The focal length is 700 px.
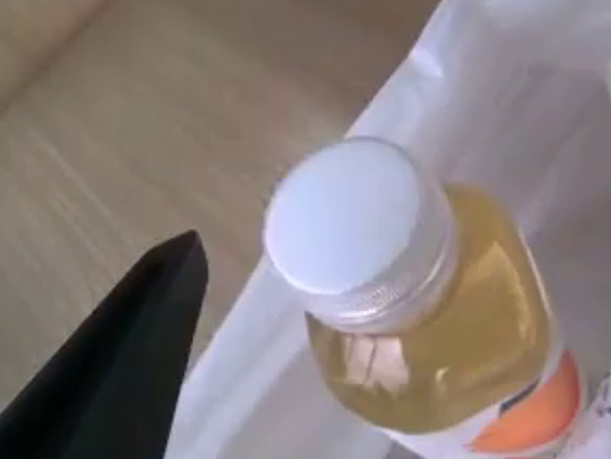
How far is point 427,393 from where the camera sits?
0.16 m

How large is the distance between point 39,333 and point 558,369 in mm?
363

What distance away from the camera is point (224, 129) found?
47.0cm

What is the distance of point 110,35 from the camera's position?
23.18 inches

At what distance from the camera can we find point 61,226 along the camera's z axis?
50.1cm

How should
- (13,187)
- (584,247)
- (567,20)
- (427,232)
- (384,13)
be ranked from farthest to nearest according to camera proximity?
(13,187), (384,13), (584,247), (567,20), (427,232)

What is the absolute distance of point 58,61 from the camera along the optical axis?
0.61 m

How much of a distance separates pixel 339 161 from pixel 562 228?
0.602 feet

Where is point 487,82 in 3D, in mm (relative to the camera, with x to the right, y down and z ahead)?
(70, -56, 264)

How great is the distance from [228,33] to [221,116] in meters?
0.08

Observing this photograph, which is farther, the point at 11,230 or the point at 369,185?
the point at 11,230

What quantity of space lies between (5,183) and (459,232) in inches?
18.71

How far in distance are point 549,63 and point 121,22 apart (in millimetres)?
410

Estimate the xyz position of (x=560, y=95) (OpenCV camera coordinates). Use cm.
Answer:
(10.5, -5.5, 28.0)

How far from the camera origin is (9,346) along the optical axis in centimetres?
46.6

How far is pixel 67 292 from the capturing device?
1.525 feet

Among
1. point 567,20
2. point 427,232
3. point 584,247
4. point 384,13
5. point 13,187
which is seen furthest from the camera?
point 13,187

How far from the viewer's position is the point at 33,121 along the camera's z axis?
1.899 feet

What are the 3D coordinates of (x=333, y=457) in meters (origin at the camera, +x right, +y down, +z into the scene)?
(0.012, 0.094, 0.285)

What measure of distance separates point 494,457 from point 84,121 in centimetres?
43.8

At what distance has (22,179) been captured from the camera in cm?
54.9

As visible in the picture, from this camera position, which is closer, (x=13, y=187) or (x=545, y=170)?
(x=545, y=170)
